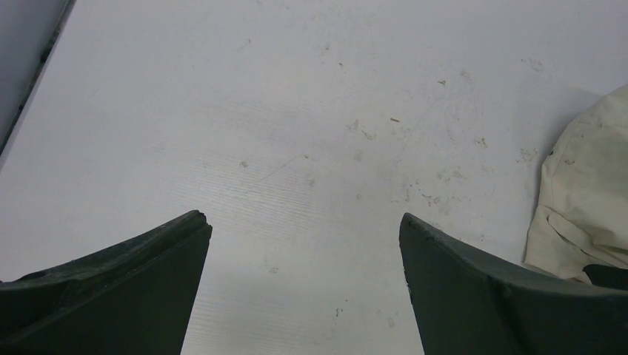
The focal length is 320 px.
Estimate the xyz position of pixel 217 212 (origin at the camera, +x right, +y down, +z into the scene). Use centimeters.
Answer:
(-10.2, 3.3, 34.4)

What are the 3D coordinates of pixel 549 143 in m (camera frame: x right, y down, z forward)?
(0.330, -0.053, 0.439)

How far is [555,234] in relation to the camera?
374mm

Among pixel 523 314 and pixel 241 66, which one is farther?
pixel 241 66

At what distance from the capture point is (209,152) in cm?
35.4

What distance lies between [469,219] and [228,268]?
0.960 feet

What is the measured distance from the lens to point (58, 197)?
320 mm

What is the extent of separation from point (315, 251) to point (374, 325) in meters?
0.104

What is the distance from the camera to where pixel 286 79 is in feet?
1.269

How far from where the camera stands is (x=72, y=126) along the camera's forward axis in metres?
0.335

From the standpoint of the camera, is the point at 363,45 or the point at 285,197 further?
the point at 363,45

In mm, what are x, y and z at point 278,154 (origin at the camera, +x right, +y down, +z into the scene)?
(-38, -31, 368)

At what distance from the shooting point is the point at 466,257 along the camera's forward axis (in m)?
0.091

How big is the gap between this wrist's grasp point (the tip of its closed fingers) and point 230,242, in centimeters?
21.4

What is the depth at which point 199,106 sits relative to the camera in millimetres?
362

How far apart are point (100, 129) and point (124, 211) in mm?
93

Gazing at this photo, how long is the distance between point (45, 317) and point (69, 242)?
0.319 m

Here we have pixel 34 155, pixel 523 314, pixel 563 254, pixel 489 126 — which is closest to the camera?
pixel 523 314

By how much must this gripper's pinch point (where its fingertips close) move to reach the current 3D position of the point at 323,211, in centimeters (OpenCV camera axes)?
(1.8, 1.8, 21.6)

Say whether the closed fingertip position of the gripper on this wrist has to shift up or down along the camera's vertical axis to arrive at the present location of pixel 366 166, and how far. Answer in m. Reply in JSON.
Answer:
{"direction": "up", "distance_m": 0.035}

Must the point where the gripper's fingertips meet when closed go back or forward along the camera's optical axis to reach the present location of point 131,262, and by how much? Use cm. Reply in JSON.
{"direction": "back", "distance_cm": 6.1}

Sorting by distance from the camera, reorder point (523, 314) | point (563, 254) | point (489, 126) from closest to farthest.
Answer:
point (523, 314) < point (563, 254) < point (489, 126)

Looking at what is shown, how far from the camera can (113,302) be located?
0.080m

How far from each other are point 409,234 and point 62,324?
0.112m

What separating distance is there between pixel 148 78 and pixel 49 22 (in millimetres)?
131

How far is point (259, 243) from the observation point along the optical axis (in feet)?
1.134

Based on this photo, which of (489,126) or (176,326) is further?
(489,126)
